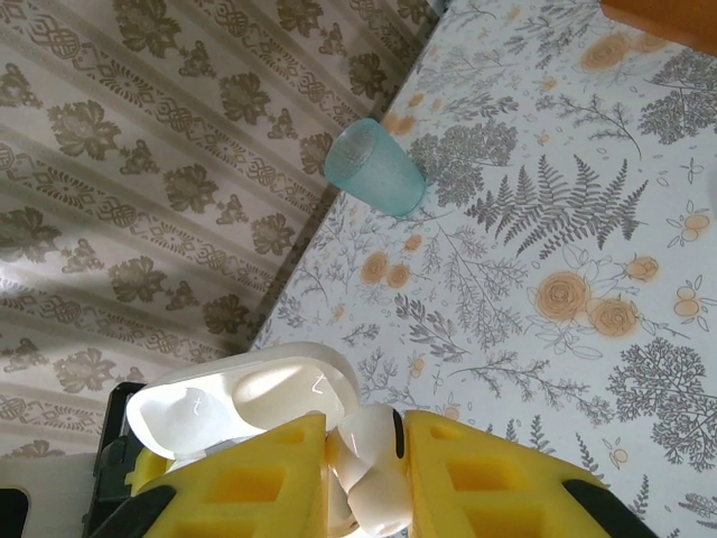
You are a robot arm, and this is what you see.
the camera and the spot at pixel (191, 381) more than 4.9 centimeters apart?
yes

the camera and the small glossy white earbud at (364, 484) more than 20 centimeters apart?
no

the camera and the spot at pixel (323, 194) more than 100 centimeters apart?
no

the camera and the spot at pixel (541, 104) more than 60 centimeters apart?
no

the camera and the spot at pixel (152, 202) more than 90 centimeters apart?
no

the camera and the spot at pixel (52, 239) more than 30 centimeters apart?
yes

